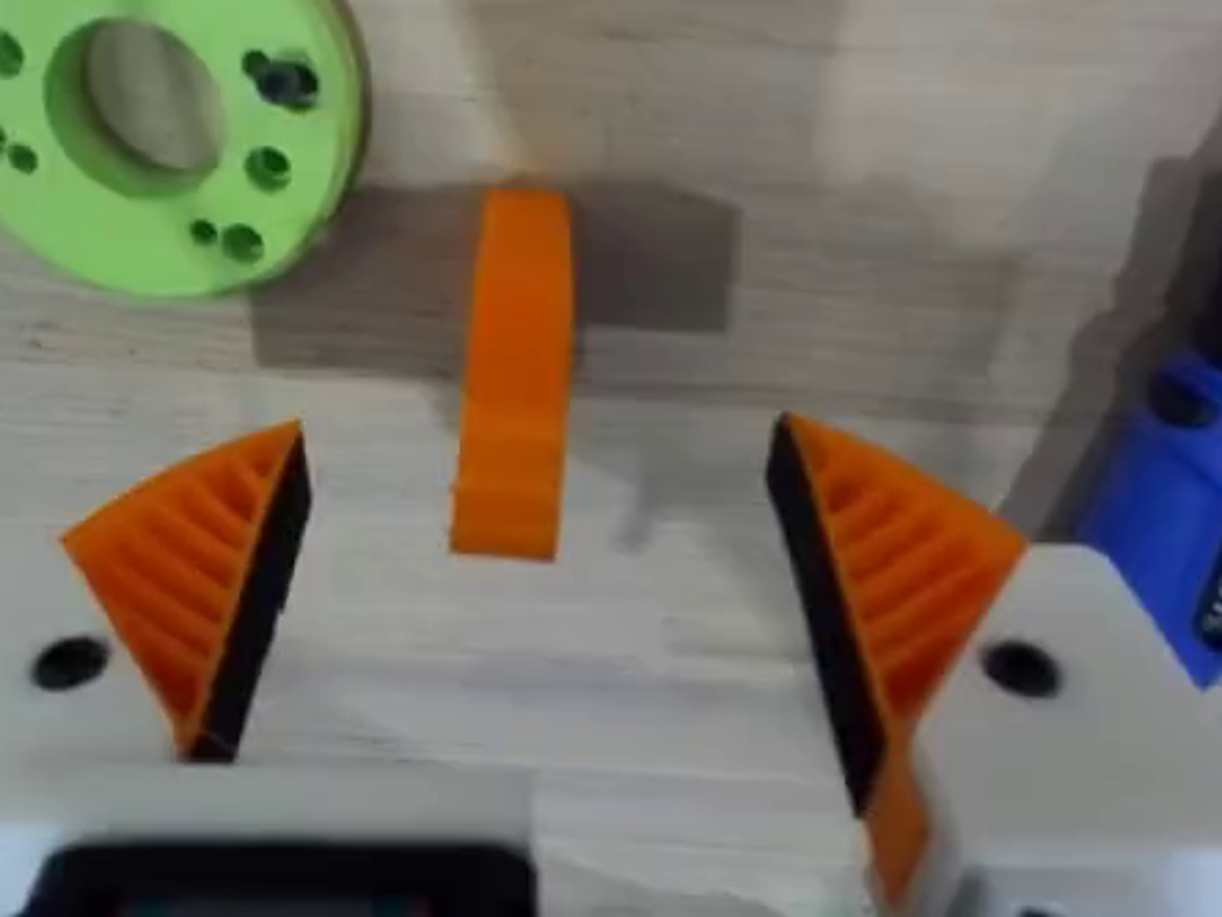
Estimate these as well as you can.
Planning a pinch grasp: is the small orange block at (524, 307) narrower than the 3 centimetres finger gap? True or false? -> true
